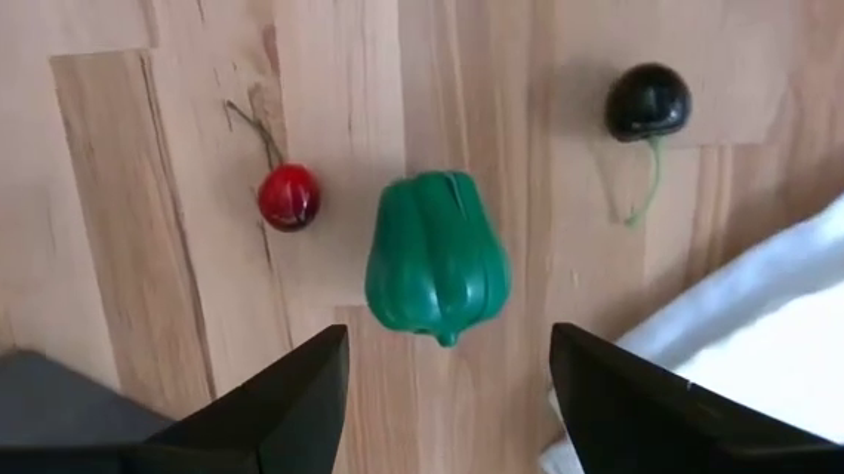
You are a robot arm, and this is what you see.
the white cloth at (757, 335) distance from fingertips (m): 0.125
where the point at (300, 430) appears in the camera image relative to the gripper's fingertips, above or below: below
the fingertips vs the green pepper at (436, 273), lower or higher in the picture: lower
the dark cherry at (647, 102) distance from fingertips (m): 0.102
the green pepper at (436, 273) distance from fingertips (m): 0.037
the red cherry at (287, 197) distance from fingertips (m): 0.089
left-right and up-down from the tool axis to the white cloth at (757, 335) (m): right 0.111; down 0.027
